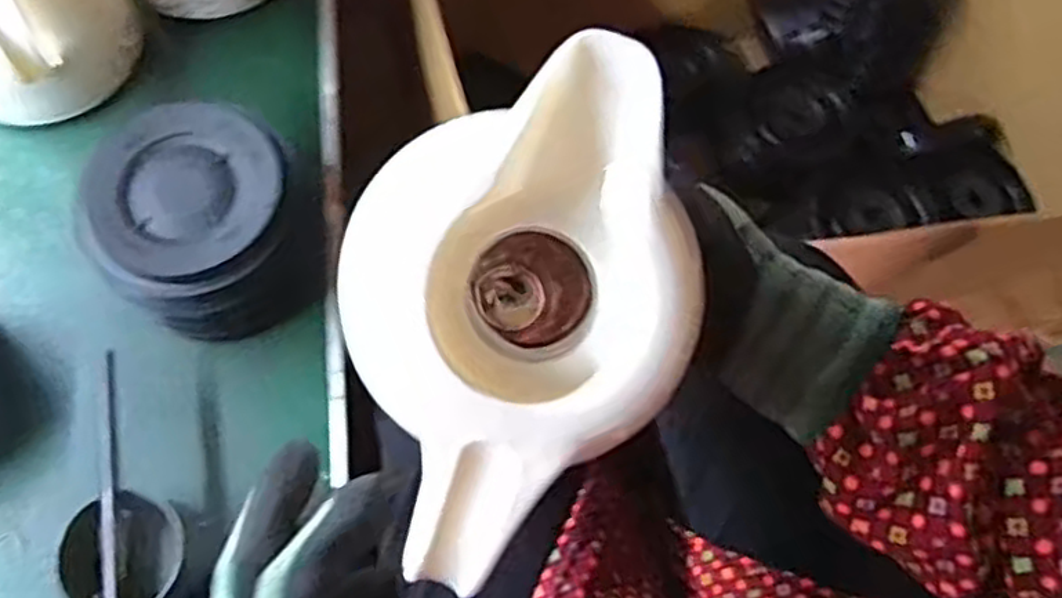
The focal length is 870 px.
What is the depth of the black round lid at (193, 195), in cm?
55.3
